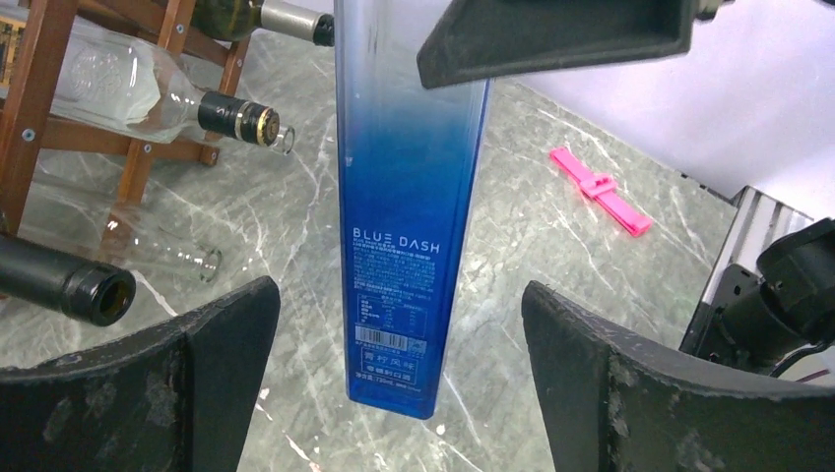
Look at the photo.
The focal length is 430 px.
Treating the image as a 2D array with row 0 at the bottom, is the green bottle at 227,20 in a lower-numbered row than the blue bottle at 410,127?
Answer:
no
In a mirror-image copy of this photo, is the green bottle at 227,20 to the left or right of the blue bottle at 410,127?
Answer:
right
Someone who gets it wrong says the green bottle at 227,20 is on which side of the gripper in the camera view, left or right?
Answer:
right
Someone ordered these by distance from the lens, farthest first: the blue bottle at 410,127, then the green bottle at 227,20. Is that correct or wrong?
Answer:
wrong
